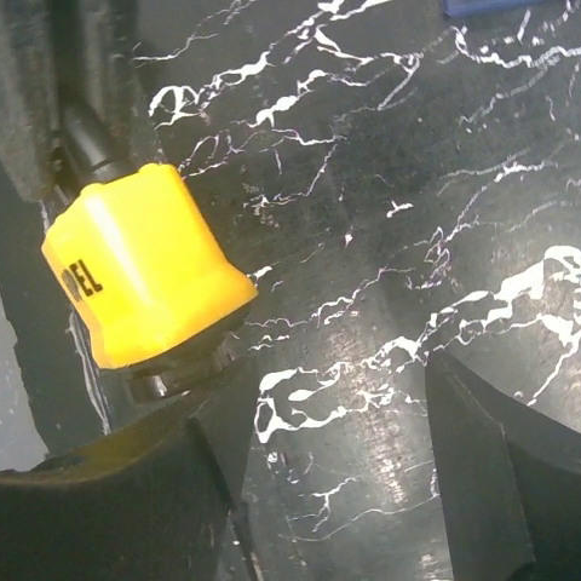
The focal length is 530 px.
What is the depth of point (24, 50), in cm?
9.2
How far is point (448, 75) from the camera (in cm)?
31.0
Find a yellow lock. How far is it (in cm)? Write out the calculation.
Location: (148, 277)
Edges: (91, 185), (185, 340)
Apparent size = sqrt((185 - 91)^2 + (340 - 185)^2) = 181 px
True size ≈ 3.4 cm
Distance from the camera = focal length * true size / apparent size = 530 * 3.4 / 181 = 10.0 cm
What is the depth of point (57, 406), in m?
0.360
